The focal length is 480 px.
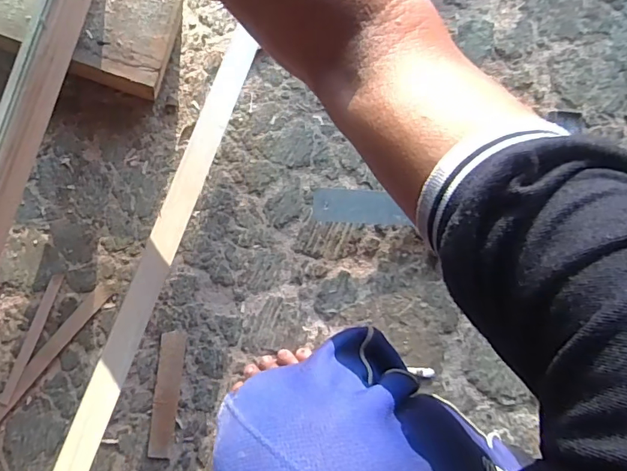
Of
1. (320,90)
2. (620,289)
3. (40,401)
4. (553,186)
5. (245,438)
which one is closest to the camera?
(620,289)

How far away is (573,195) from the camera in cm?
20.3

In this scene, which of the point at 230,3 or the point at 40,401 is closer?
the point at 230,3

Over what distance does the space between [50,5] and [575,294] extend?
476 millimetres

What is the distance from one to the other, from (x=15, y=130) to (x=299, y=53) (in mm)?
299

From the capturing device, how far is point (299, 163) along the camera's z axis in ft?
2.00

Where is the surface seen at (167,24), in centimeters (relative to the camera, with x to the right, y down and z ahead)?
(-16.6, -23.8, 51.6)

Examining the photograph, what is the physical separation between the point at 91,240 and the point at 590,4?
0.72 meters

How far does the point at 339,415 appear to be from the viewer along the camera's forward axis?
0.23 meters

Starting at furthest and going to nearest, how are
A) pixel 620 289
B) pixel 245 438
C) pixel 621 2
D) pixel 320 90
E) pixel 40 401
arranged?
pixel 621 2
pixel 40 401
pixel 320 90
pixel 245 438
pixel 620 289

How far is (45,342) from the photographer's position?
53.4 cm

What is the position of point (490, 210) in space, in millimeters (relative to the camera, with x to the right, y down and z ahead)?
(71, -10, 212)

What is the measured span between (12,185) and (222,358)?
12.33 inches

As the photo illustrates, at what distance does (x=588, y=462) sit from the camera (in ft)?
0.57

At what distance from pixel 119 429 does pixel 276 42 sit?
1.593 ft

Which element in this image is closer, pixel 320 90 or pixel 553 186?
pixel 553 186

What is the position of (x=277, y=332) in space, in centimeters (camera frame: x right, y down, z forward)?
(-4.9, 12.1, 60.1)

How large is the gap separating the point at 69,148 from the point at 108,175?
0.06 meters

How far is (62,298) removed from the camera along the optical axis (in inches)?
21.24

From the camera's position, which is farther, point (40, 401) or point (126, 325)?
point (40, 401)

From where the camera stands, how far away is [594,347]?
179 mm

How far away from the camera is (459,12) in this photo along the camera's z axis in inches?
26.03

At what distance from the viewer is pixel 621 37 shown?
2.296 ft
